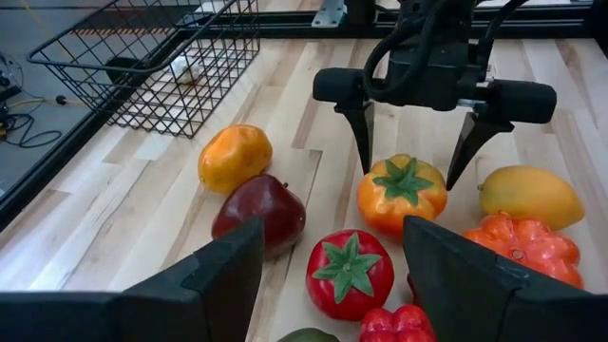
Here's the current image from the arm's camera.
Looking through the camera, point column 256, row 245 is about 0.092 m away.
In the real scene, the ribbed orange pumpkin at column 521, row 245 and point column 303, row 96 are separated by 0.336 m, point to point.
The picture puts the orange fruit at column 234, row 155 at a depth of 0.321 m.
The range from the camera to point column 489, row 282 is 0.062 m.
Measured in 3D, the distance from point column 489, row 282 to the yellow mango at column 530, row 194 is 0.243 m.
